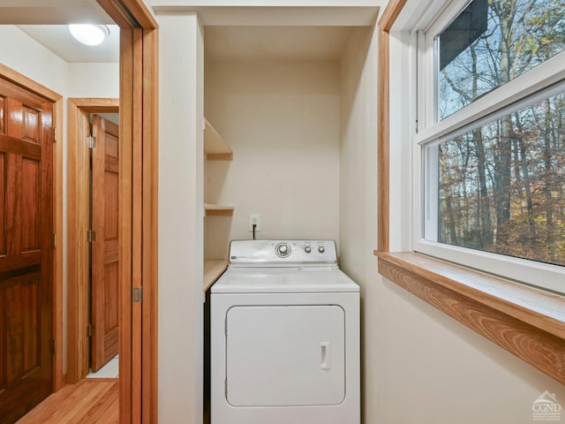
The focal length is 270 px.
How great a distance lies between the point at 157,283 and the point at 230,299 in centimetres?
36

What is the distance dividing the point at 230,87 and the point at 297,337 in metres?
1.85

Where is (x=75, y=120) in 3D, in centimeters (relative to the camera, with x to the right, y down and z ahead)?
(-140, -62, 179)

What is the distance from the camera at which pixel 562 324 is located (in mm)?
417

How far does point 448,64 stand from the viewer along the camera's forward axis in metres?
1.00

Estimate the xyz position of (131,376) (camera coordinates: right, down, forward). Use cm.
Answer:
(-70, 76, 123)

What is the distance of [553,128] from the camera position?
591mm

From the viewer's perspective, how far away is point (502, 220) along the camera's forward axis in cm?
74

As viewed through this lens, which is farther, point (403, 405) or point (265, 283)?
point (265, 283)

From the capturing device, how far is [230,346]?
4.41ft

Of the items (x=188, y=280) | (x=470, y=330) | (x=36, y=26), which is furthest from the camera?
(x=36, y=26)

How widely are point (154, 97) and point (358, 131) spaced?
1103mm

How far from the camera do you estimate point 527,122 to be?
65cm

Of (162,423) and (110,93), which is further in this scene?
(110,93)

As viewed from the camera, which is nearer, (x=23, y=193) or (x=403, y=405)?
(x=403, y=405)

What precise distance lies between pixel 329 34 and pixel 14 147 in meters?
1.95

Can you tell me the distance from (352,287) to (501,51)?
109cm

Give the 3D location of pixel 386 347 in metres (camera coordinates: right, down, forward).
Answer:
(0.46, 0.60, 1.18)

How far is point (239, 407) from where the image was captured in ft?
4.38

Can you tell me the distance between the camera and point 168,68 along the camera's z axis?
1260 millimetres

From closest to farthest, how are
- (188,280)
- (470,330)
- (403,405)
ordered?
(470,330) → (403,405) → (188,280)

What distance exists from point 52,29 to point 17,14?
44 centimetres

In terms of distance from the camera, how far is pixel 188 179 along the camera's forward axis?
1258 mm
